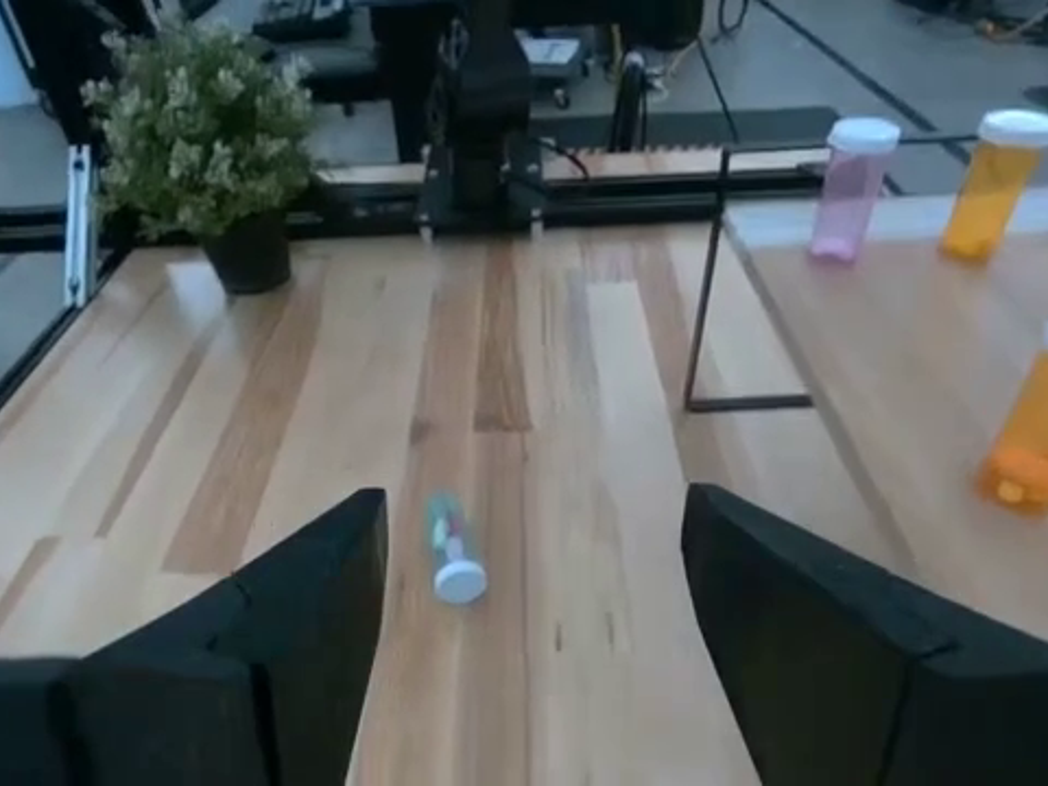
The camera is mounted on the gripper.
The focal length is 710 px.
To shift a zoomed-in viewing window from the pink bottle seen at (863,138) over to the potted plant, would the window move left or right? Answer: Left.
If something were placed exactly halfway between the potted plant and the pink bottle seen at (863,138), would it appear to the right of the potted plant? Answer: Yes.
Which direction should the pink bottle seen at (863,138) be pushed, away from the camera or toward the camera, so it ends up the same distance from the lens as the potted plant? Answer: Away from the camera.
